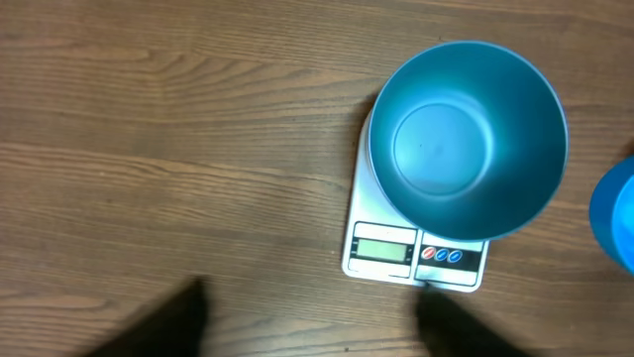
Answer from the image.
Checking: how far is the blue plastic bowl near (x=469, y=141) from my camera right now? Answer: 32.8 centimetres
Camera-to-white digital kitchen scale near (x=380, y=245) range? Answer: 34.5 centimetres
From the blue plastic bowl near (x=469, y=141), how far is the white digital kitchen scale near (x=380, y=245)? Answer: 14.1 centimetres
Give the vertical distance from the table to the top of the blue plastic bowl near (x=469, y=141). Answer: 10.2 centimetres
